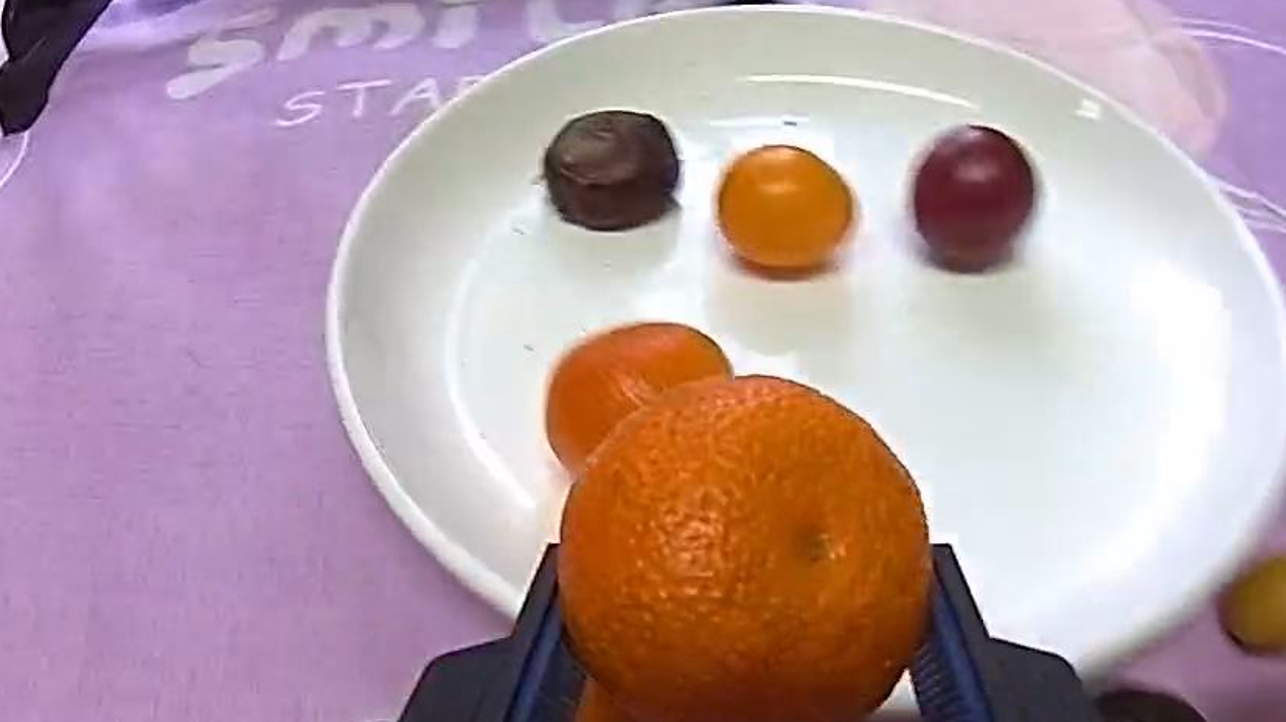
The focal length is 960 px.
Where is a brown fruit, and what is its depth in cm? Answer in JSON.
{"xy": [614, 166], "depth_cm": 27.3}
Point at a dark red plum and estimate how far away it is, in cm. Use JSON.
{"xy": [974, 197], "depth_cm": 25.7}
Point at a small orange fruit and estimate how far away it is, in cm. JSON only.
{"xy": [785, 205], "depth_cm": 25.7}
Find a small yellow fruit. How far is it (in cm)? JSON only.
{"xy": [1277, 601], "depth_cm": 19.1}
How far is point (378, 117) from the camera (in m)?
0.32
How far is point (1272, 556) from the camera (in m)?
0.20
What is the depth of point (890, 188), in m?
0.30
